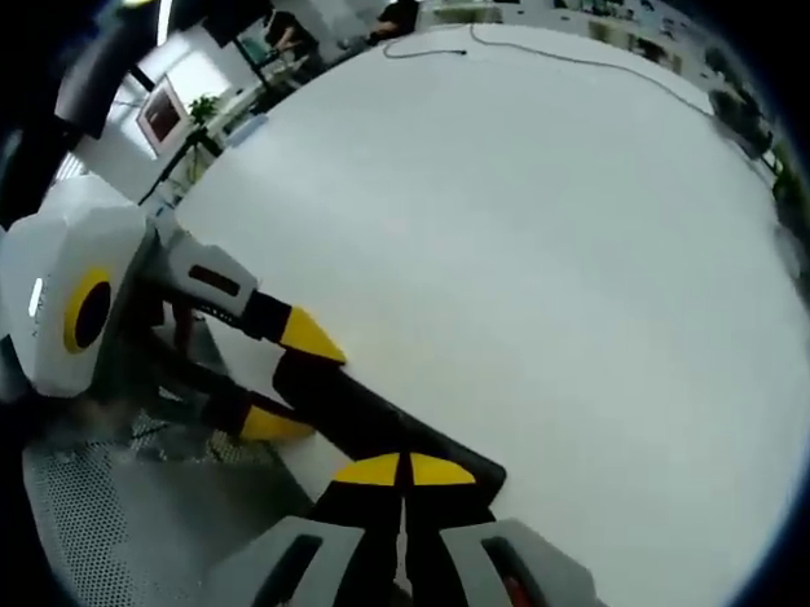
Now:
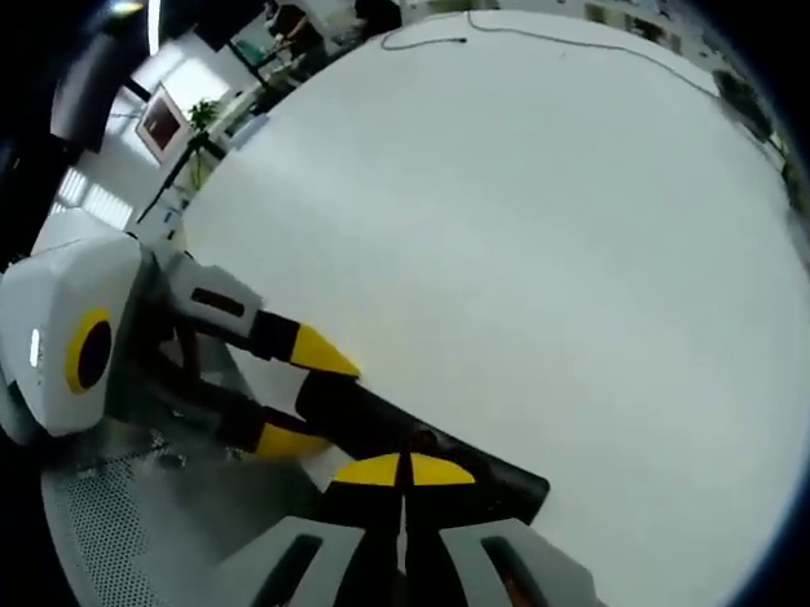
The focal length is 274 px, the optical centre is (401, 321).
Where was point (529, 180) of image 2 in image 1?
[517, 186]
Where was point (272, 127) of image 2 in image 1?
[271, 126]
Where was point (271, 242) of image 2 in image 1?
[264, 235]
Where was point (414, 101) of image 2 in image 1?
[412, 108]
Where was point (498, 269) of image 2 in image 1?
[483, 266]
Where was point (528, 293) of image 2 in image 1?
[510, 289]
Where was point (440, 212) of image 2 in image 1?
[430, 213]
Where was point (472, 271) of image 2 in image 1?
[458, 267]
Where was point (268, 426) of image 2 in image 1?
[254, 409]
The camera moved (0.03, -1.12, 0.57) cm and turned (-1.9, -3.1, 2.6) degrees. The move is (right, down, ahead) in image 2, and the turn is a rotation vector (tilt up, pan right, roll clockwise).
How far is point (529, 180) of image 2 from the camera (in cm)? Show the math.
Match in image 1: (517, 186)
Lens distortion: too large to triangulate
Estimated depth ≈ 16.1 cm
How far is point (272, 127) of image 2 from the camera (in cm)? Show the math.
Match in image 1: (271, 126)
Lens distortion: too large to triangulate
Estimated depth ≈ 42.5 cm
